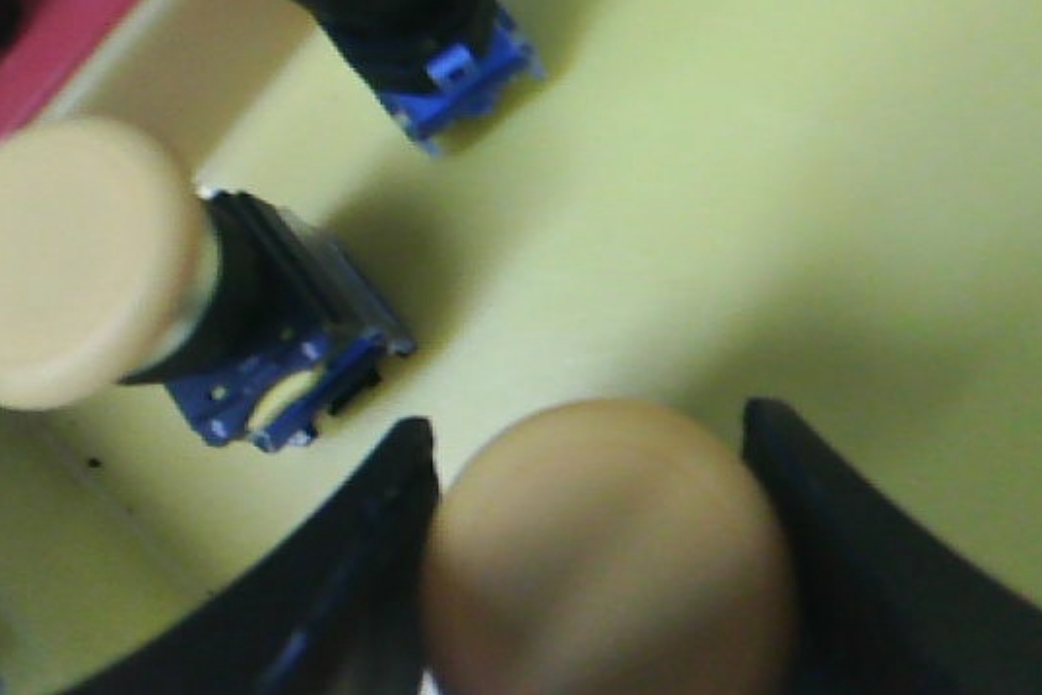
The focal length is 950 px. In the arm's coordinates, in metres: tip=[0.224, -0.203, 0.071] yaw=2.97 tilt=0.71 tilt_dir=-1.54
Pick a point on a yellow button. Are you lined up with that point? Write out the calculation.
Yellow button: pixel (616, 544)
Where the gripper would land, going straight down: (604, 484)
Gap right in the image: about 0.005 m
Gap up in the image: about -0.007 m
Image right, in the arm's axes = (cos(yaw), sin(yaw)) = (cos(2.97), sin(2.97)) = (-0.985, 0.171)
Image up, in the arm's axes = (-sin(yaw), cos(yaw)) = (-0.171, -0.985)
Move = gap right * image right + gap up * image up = 0.005 * (-0.985, 0.171) + (-0.007) * (-0.171, -0.985) = (-0.004, 0.008) m
Target = tip + move = (0.224, -0.203) + (-0.004, 0.008) = (0.220, -0.195) m
Distance to move = sqrt((-0.004)^2 + 0.008^2) = 0.009 m
Lined up (within 0.02 m)? 0.009 < 0.02, so yes
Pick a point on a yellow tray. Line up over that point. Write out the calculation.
Yellow tray: pixel (858, 107)
Where the gripper would land, going straight down: (604, 484)
Gap right in the image: about 0.042 m
Gap up in the image: about 0.072 m
Image right, in the arm's axes = (cos(yaw), sin(yaw)) = (cos(2.97), sin(2.97)) = (-0.985, 0.171)
Image up, in the arm's axes = (-sin(yaw), cos(yaw)) = (-0.171, -0.985)
Move = gap right * image right + gap up * image up = 0.042 * (-0.985, 0.171) + 0.072 * (-0.171, -0.985) = (-0.054, -0.064) m
Target = tip + move = (0.224, -0.203) + (-0.054, -0.064) = (0.170, -0.267) m
Distance to move = sqrt((-0.054)^2 + (-0.064)^2) = 0.084 m
Lined up before the move (within 0.02 m)? 0.084 >= 0.02, so no
